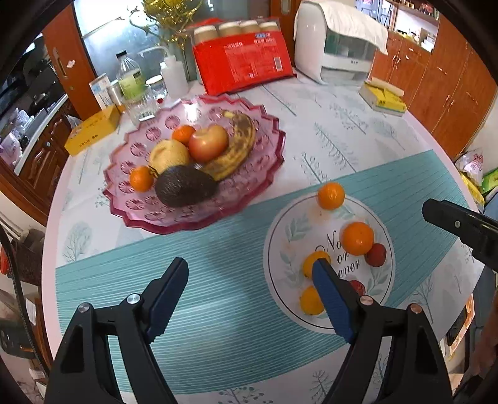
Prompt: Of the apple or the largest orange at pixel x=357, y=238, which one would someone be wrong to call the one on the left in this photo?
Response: the largest orange

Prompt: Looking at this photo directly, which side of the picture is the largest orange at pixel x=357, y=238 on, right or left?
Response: right

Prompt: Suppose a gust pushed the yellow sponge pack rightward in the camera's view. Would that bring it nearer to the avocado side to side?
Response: no

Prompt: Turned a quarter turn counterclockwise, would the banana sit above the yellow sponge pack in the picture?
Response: no

